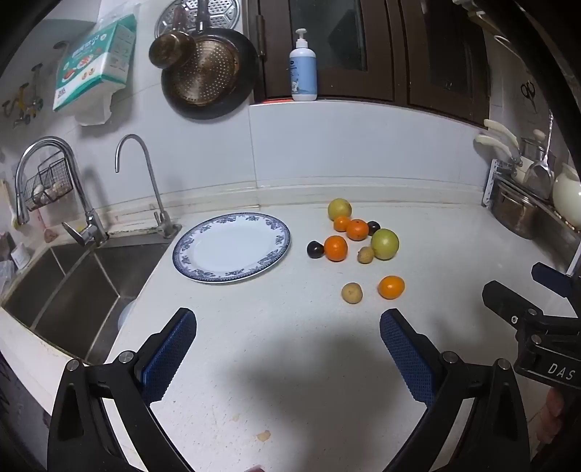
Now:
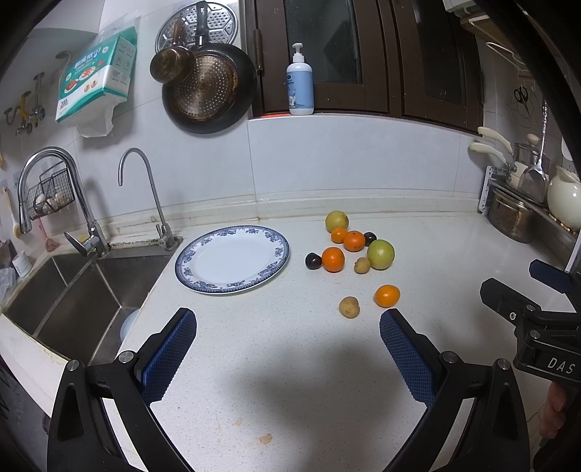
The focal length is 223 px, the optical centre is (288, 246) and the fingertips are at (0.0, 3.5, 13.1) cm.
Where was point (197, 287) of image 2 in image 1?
[195, 276]
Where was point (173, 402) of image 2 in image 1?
[168, 396]
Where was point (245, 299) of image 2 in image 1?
[244, 288]
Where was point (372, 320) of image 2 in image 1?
[376, 312]
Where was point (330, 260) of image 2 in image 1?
[333, 249]
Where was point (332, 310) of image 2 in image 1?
[333, 301]
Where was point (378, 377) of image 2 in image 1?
[380, 371]
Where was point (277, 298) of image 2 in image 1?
[277, 288]
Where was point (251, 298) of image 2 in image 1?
[250, 287]
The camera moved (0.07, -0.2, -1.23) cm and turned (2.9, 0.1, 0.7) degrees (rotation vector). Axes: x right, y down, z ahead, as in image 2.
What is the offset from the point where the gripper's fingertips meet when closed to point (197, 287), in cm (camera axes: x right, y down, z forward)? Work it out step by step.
Same point in image 1: (195, 276)
Lens distortion: small
With the camera's turn undone = (195, 276) rotated by (-2.9, -0.1, -0.7) degrees = (194, 289)
Parallax in x = 194 − 197 = -3 px, too small to triangulate
Depth by eye ≈ 32.7 cm
Right of the camera ≈ -14.3 cm
Down from the camera ≈ 6.4 cm
From the fingertips = (right, down, depth) − fingertips = (-14.3, 6.4, 32.7) − (0.0, 3.5, 13.1) = (-14.3, 2.9, 19.6) cm
Between the fingers? no
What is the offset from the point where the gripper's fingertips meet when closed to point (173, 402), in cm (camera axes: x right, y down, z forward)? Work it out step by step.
Same point in image 1: (168, 396)
Lens distortion: too large to triangulate
Depth by eye ≈ 17.9 cm
Right of the camera ≈ -12.8 cm
Down from the camera ≈ 17.3 cm
From the fingertips = (right, down, depth) − fingertips = (-12.8, 17.3, 17.9) − (0.0, 3.5, 13.1) = (-12.8, 13.8, 4.8) cm
Between the fingers? no
